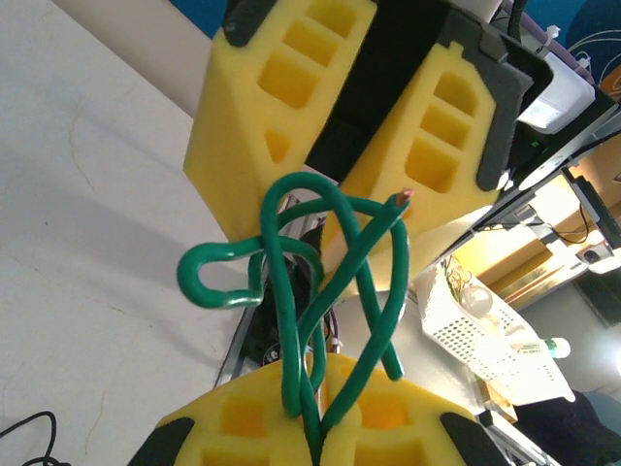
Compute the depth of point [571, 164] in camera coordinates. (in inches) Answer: Roughly 25.9 inches.
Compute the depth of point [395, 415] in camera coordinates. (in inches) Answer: Roughly 2.8 inches.
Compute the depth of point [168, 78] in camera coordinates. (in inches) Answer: Roughly 27.4 inches.
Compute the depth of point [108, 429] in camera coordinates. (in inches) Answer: Roughly 11.4 inches.
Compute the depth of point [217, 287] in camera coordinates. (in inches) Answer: Roughly 18.3 inches.
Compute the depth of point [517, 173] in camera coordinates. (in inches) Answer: Roughly 17.3 inches.
